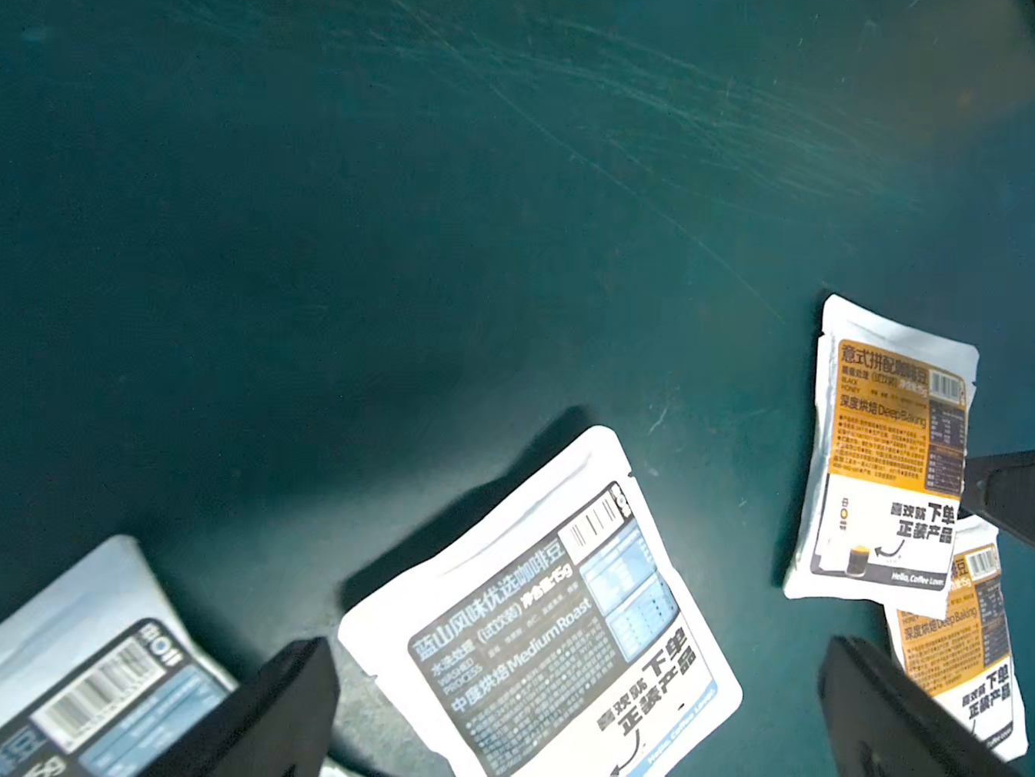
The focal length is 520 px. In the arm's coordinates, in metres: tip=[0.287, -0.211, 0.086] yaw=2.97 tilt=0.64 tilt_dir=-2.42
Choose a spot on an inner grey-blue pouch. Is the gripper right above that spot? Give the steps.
Inner grey-blue pouch: pixel (545, 622)
Where the gripper would land: (484, 510)
Error right in the picture ~ 0.019 m
Error up in the picture ~ -0.035 m
Picture right, in the arm's axes = (cos(yaw), sin(yaw)) = (cos(2.97), sin(2.97)) = (-0.985, 0.171)
Picture up, in the arm's axes = (-sin(yaw), cos(yaw)) = (-0.171, -0.985)
Move = error right * picture right + error up * picture up = 0.019 * (-0.985, 0.171) + (-0.035) * (-0.171, -0.985) = (-0.013, 0.038) m
Target = tip + move = (0.287, -0.211) + (-0.013, 0.038) = (0.274, -0.173) m
Distance to move = sqrt((-0.013)**2 + 0.038**2) = 0.040 m
Lined up (within 0.02 m)? 0.040 >= 0.02, so no
